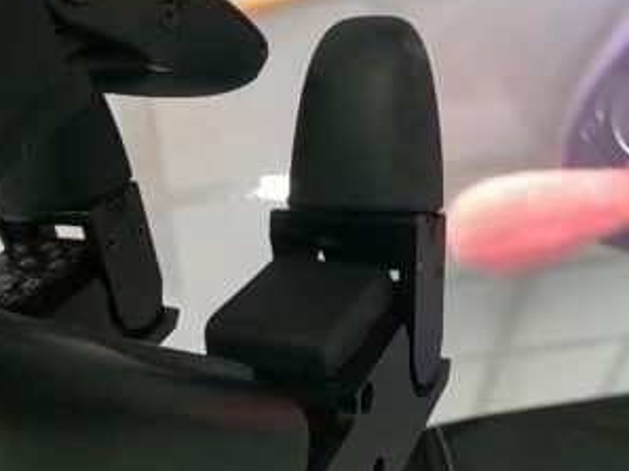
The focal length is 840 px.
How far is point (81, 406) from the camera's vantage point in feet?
0.219

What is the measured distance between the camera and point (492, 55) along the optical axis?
29.6 cm

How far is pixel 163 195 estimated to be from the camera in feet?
1.068

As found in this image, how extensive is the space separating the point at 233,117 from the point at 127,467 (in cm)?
23.8

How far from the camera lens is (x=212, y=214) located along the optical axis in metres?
0.339

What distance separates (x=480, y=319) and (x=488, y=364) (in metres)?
0.055

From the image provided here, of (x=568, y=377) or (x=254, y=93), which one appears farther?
(x=568, y=377)

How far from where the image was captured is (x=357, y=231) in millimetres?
130

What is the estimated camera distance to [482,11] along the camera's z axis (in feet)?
0.916

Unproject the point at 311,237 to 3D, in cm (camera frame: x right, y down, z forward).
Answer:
(0.0, 0.0, 13.4)

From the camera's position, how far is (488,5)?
0.277 meters

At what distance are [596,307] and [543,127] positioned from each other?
16.2 cm

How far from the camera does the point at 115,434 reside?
0.069 metres

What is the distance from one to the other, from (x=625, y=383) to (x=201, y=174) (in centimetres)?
35.8

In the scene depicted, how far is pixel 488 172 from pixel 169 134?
134 mm

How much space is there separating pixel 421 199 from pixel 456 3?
165 mm

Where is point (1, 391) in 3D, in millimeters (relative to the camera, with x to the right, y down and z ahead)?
(-23, 12, 62)

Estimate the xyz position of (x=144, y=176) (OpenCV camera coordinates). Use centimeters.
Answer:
(-6.4, -2.2, 31.5)

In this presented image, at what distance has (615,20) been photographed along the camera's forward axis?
29.1cm
